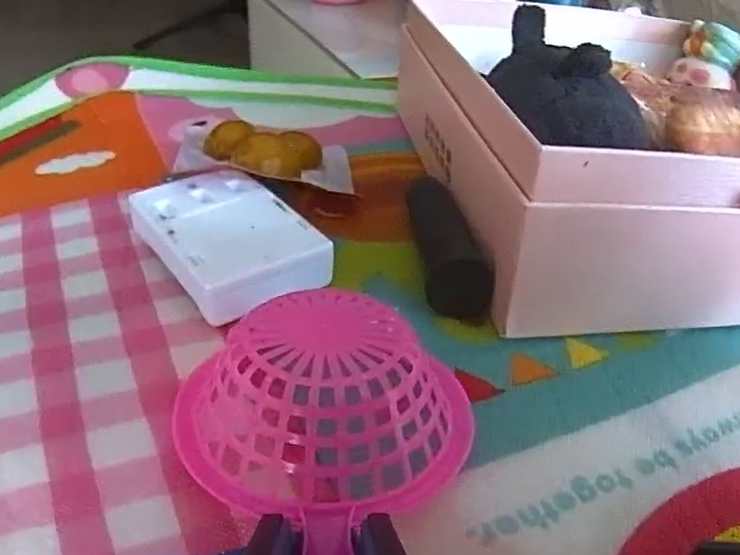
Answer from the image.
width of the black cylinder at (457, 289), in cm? 2.0 centimetres.
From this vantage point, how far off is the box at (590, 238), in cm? 20.5 centimetres.
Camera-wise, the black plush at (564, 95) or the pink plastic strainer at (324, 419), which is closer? The pink plastic strainer.
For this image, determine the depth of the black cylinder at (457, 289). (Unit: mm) 232 millimetres.
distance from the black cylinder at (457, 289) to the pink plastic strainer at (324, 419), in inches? 3.8 inches.
